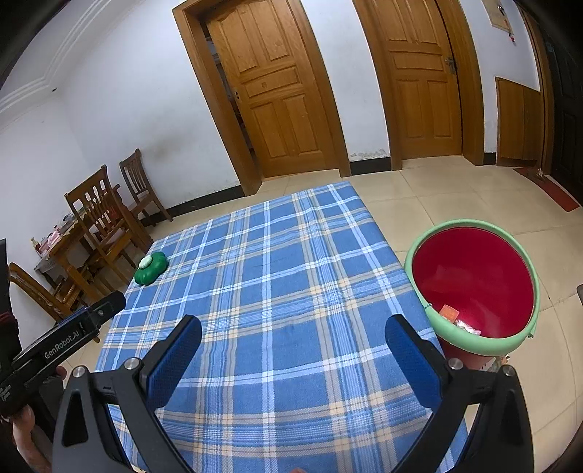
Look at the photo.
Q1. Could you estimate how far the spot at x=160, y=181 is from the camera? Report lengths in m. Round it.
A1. 2.00 m from the camera.

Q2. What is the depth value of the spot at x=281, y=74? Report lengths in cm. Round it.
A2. The camera is 144 cm from the spot at x=281, y=74.

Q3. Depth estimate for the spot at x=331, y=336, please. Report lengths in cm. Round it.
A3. 23 cm.

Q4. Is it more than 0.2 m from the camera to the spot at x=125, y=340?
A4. yes

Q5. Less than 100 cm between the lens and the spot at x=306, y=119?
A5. no

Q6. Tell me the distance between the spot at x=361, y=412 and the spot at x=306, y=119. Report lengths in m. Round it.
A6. I get 2.02 m.

